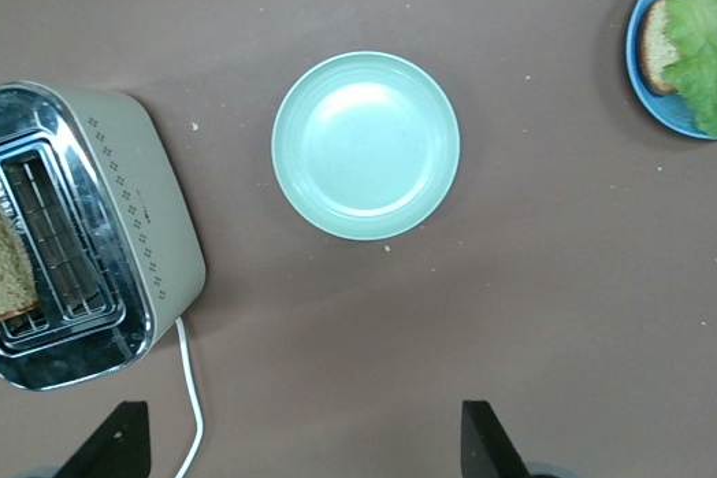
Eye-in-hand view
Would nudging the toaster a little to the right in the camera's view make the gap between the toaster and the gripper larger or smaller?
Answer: smaller
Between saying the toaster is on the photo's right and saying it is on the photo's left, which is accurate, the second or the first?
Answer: the second
